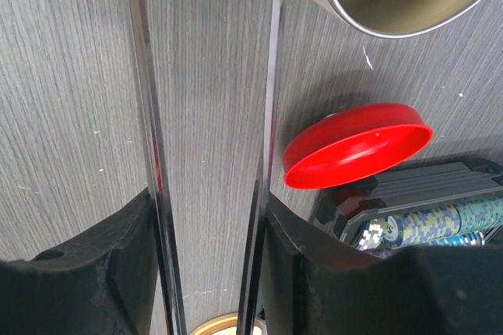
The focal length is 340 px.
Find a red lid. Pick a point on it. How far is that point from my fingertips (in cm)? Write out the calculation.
Where the fingertips would meet: at (207, 193), depth ~ 14.9 cm
Red lid: at (362, 128), depth ~ 21.2 cm
Forward = object depth - fingertip depth = 21.2 - 14.9 = 6.3 cm
Right of the fingertips ~ 9.6 cm
Down from the fingertips ~ -3.3 cm
Distance = sqrt(forward**2 + right**2 + down**2) = sqrt(6.3**2 + 9.6**2 + (-3.3)**2) = 11.9 cm
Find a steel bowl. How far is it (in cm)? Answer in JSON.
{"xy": [392, 17], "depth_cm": 16.9}
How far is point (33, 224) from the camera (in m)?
0.27
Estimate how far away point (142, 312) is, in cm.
9.4
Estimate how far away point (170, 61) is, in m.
0.21
